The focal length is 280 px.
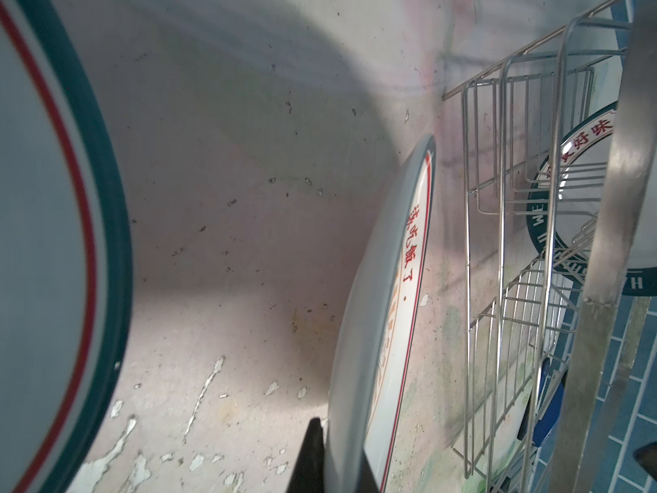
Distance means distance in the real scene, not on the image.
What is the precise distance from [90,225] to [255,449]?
0.475ft

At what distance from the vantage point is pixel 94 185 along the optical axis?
0.063 m

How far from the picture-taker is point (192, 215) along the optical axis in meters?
0.119

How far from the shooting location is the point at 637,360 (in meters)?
0.539

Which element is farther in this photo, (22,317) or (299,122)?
(299,122)

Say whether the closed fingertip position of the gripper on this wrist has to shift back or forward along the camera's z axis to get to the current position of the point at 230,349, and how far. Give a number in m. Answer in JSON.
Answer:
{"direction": "forward", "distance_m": 0.046}

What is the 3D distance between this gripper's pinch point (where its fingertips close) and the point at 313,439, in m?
0.012

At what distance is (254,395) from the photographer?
14.7cm

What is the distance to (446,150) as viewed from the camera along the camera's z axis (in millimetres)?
223

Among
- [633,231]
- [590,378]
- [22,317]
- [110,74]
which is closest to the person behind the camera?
[22,317]

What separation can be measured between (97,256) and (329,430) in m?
0.069

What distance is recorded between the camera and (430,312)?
0.793 ft

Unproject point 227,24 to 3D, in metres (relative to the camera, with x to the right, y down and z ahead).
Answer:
(-0.041, -0.084, 0.119)

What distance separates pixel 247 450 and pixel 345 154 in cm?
16.7

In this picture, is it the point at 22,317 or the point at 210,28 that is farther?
the point at 210,28

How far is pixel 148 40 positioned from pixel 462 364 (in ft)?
1.151

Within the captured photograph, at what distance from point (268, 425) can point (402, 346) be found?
9.5cm

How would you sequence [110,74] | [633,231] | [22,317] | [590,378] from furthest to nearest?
[590,378]
[633,231]
[110,74]
[22,317]

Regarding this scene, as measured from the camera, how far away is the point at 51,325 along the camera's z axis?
6.6 centimetres

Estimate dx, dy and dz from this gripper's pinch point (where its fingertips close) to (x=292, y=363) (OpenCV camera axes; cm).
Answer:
(-2.1, 0.7, 7.0)

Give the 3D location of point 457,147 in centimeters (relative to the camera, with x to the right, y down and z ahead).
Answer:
(10.5, -7.4, 23.2)

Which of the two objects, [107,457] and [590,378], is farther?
[590,378]

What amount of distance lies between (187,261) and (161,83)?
0.209ft

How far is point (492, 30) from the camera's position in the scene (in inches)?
9.35

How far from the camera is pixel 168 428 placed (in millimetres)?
123

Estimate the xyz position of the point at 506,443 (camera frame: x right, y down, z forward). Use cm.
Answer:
(32.1, 32.9, 46.9)

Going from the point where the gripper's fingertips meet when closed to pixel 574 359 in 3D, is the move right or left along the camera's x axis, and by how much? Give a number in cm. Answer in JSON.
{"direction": "right", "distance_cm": 14.0}
